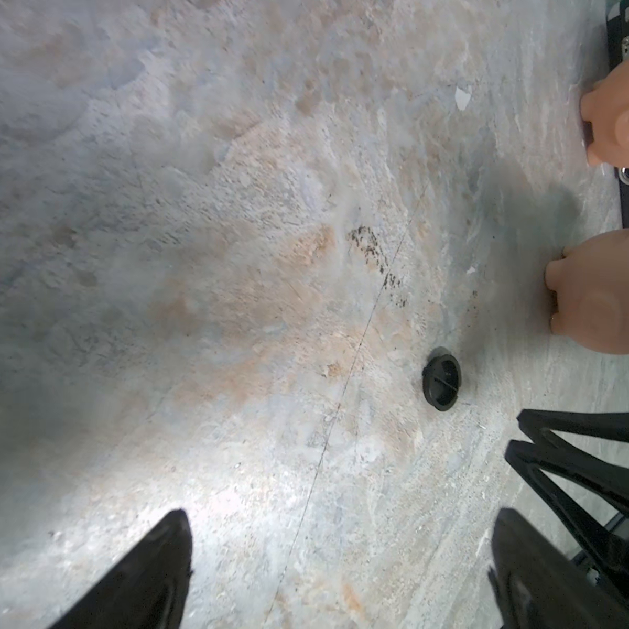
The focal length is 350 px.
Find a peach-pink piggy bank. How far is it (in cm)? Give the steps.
Pixel: (622, 280)
Opposite edges: (626, 229), (626, 354)
Size in the image = 354 - 229 = 125 px
Actual size: about 10.2 cm
Depth = focal length * actual size / size in the image = 350 * 10.2 / 125 = 28.6 cm
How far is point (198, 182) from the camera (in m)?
0.138
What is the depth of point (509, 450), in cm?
20.9
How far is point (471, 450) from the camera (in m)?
0.271
